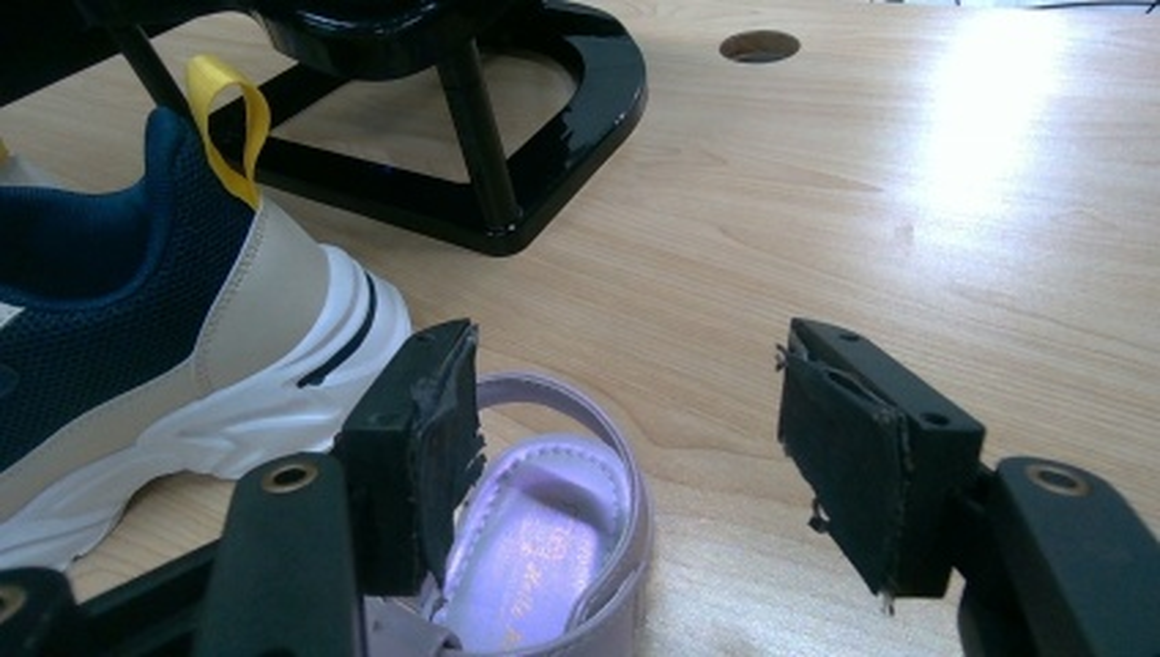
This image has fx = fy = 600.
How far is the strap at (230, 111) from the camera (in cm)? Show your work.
Actual size: about 4.0 cm
Opposite edges: (212, 57), (259, 197)
Size in the image = sqrt((259 - 212)^2 + (197 - 57)^2) = 148 px
Depth = focal length * actual size / size in the image = 600 * 4.0 / 148 = 16.2 cm
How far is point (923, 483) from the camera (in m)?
0.069
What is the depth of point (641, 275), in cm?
24.6
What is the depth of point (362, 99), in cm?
39.4
